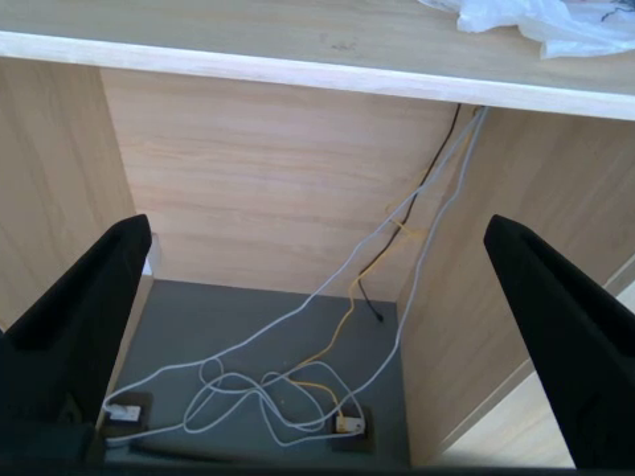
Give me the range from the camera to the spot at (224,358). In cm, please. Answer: About 121.6 centimetres.
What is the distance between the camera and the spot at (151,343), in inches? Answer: It's 48.1 inches away.
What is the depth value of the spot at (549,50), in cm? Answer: 31.6 centimetres or so.
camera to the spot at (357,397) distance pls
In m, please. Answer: The depth is 1.193 metres.
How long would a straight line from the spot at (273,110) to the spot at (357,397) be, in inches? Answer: approx 30.3 inches
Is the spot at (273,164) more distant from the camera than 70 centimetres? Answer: Yep
